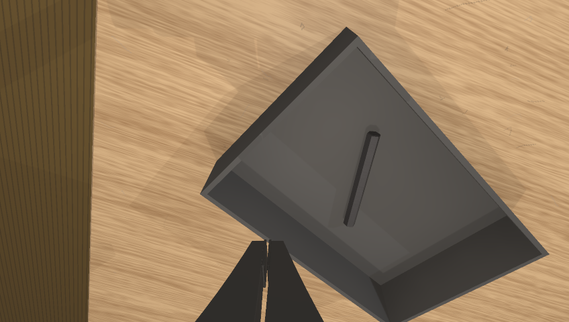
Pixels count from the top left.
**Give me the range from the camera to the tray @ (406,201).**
21.3 cm

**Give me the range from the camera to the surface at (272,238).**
19.1 cm

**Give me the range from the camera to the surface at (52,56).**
94.0 cm

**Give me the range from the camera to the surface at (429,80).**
17.3 cm

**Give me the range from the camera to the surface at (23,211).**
127.9 cm

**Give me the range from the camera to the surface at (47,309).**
163.5 cm

